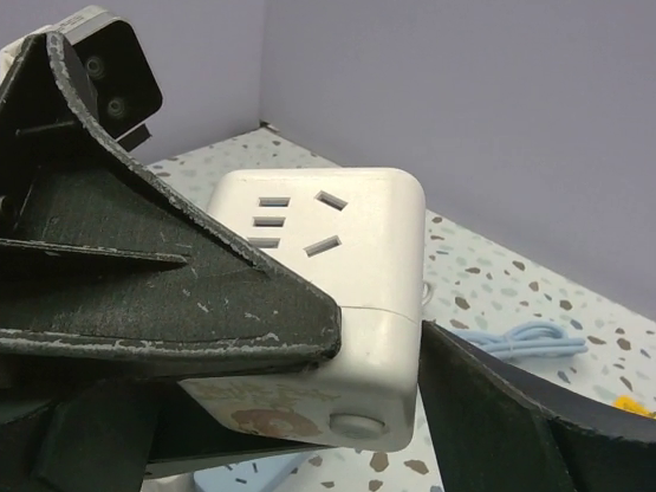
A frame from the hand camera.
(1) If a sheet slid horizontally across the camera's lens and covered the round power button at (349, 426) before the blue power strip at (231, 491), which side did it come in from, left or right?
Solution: right
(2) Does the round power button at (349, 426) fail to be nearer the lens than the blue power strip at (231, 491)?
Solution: no
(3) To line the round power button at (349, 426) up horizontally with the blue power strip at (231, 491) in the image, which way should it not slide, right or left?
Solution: right
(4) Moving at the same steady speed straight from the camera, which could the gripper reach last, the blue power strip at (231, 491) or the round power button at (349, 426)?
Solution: the blue power strip
